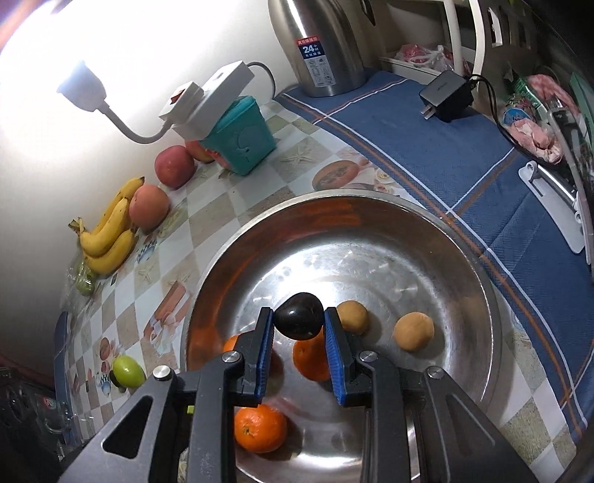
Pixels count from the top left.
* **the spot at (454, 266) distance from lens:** 12.5 centimeters
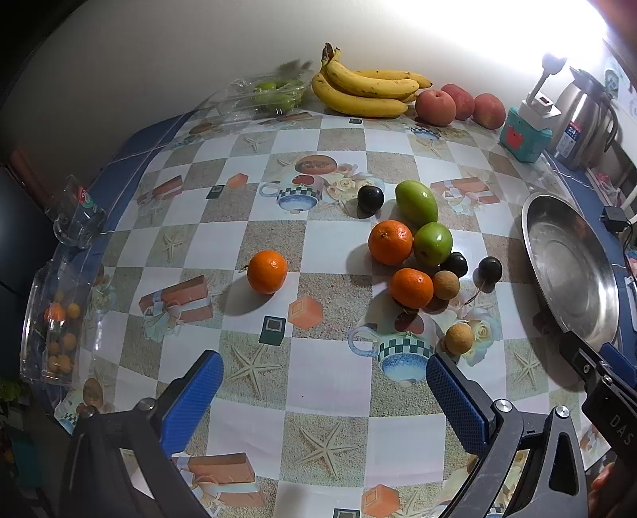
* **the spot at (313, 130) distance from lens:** 32.9 centimeters
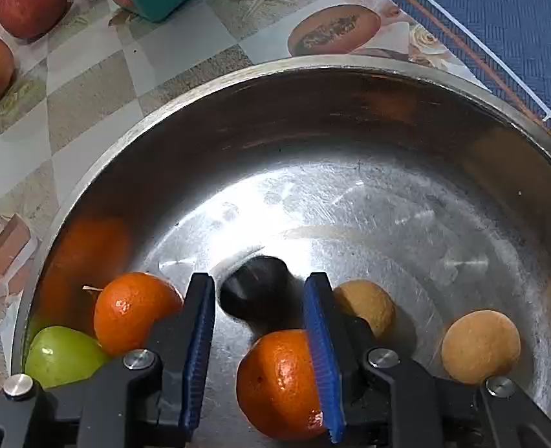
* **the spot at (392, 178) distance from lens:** 15.7 centimeters
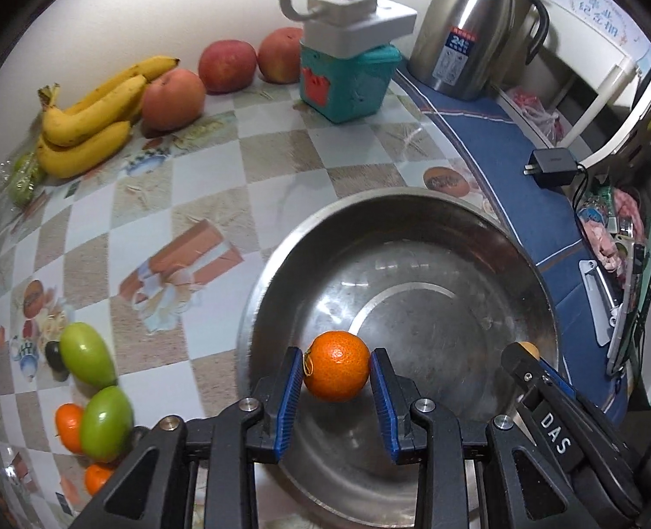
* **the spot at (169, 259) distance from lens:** 17.7 centimeters
